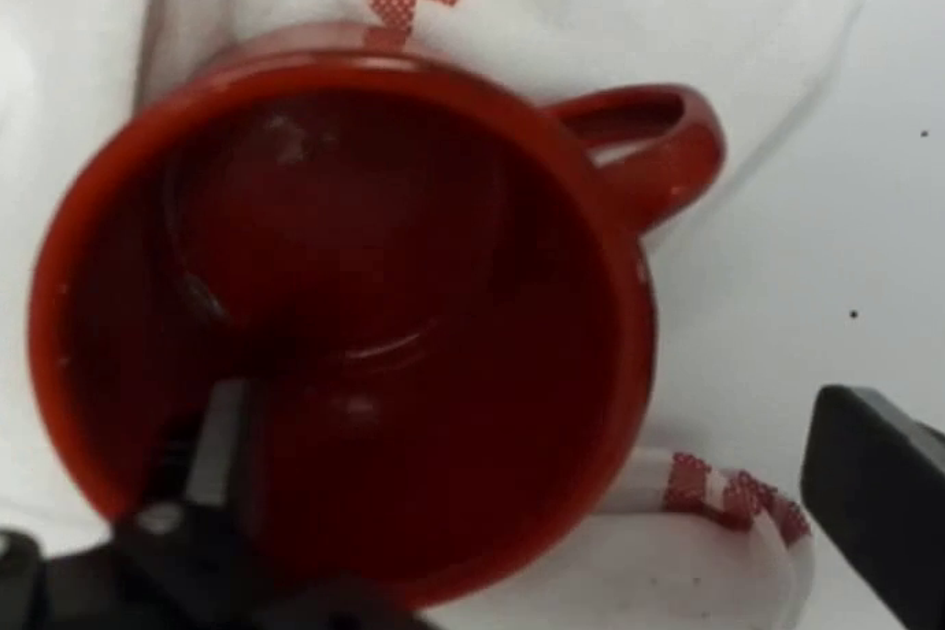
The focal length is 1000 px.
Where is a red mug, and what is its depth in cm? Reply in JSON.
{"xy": [343, 233], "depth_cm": 21.3}
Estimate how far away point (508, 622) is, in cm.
23.4
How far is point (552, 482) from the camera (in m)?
0.166
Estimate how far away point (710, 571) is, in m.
0.227
